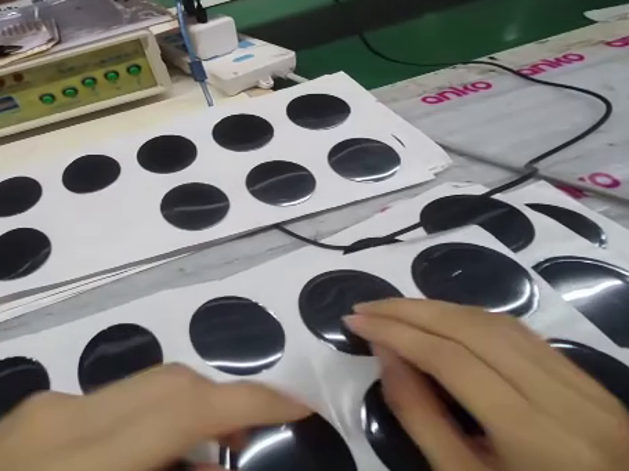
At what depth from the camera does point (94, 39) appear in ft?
1.00

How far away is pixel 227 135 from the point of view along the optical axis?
33.8 cm

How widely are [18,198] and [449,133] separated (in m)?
0.35

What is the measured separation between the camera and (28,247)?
0.28 m

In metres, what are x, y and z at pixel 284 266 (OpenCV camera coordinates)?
(-0.020, 0.024, 0.293)

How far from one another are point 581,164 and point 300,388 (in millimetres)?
277

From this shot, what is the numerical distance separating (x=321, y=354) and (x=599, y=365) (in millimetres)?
120

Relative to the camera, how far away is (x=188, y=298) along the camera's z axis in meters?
0.26

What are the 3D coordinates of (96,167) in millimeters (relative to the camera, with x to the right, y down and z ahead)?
(-169, -64, 313)

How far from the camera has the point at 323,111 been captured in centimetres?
35.9

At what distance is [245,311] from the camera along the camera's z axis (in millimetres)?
263

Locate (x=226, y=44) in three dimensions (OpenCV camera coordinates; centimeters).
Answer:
(-7.6, -24.8, 39.0)

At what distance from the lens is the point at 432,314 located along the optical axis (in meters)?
0.21

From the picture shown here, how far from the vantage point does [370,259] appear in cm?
29.8

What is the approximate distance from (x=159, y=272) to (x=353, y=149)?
18.7cm

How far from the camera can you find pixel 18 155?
0.33m
